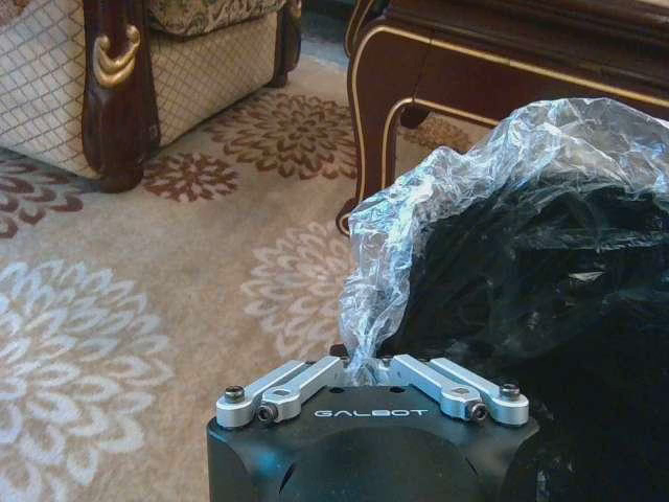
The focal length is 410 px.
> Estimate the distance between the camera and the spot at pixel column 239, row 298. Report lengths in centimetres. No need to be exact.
74 cm
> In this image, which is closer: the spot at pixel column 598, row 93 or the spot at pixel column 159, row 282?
the spot at pixel column 598, row 93
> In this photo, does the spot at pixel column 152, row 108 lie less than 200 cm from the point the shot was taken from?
yes
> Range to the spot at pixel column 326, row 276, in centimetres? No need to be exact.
82 cm
